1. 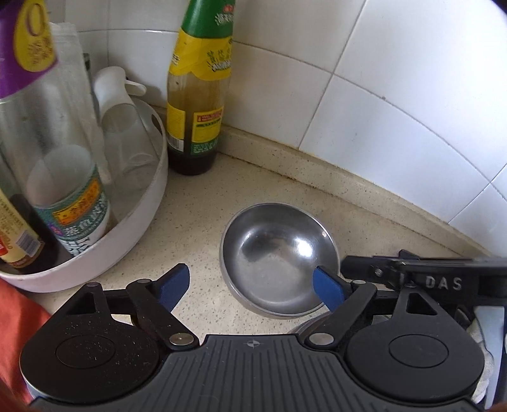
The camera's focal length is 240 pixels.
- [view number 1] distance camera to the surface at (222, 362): 2.0 inches.
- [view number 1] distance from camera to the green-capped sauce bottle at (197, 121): 9.3 inches.
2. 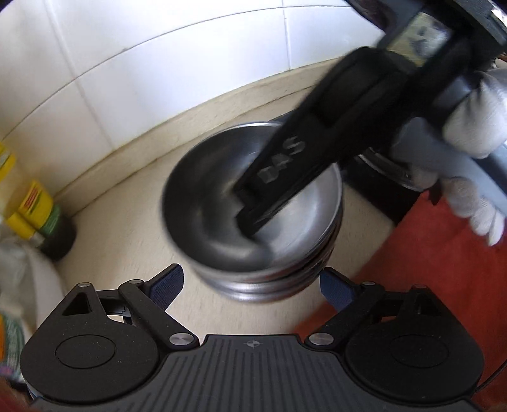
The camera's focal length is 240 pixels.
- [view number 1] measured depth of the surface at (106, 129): 8.9 inches.
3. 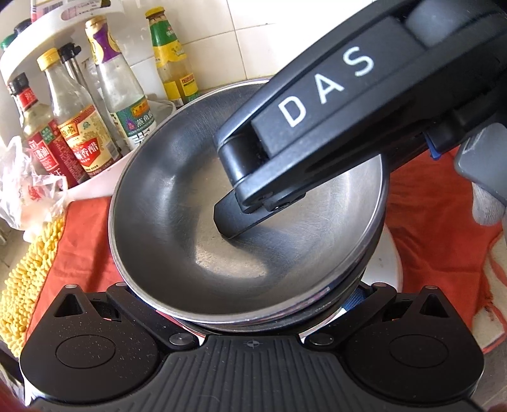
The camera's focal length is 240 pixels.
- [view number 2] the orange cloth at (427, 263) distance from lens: 6.8 inches.
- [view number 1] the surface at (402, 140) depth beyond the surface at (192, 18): 4.5 inches.
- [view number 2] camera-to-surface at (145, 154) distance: 12.3 inches.
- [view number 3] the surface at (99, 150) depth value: 10.9 inches.
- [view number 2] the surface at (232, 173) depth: 7.2 inches.
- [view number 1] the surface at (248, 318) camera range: 8.7 inches.
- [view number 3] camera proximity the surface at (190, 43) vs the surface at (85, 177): The surface at (85, 177).
